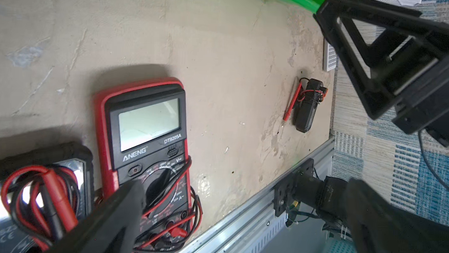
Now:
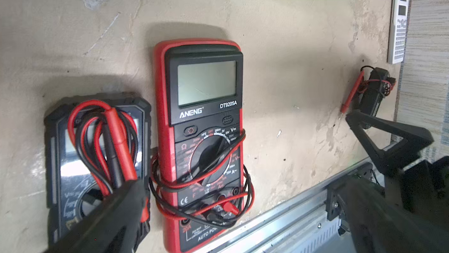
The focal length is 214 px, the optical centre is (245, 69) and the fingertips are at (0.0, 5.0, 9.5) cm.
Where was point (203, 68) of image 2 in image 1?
[144, 111]
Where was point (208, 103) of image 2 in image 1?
[152, 142]
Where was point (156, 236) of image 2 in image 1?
out of view
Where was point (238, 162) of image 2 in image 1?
[185, 188]
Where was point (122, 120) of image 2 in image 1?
[61, 176]
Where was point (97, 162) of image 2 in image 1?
[35, 222]
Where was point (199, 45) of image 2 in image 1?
[139, 90]
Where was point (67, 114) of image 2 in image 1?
out of view
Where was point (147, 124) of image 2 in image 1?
[89, 172]
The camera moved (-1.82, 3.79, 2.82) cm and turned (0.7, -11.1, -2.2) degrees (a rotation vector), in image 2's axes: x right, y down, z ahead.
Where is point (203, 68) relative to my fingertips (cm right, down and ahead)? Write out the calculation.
Same point in image 1: (144, 111)
Lens distortion: small, but non-square pixels can throw off triangulation
Estimated depth: about 19.0 cm
Right of the camera = (x - centre x) * depth / focal length = (203 - 245) * 19.0 / 214 = -3.7 cm
Down from the camera = (y - centre y) * depth / focal length = (68 - 69) * 19.0 / 214 = -0.1 cm
Offset = (right, down, depth) - fingertips = (-3.7, -0.1, 19.0) - (0.0, 5.0, 9.5) = (-3.7, -5.1, 9.5) cm
Between the fingers? no
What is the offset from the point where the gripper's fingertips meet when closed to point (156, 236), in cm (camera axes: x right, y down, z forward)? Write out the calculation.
Same point in image 1: out of view, so can't triangulate
Estimated depth: about 21.4 cm
Right of the camera: about -9.0 cm
Down from the camera: about 15.7 cm
Offset = (right, down, depth) - fingertips = (-9.0, 15.7, 21.4) - (0.0, 5.0, 9.5) = (-9.0, 10.7, 11.9) cm
Between the fingers? no
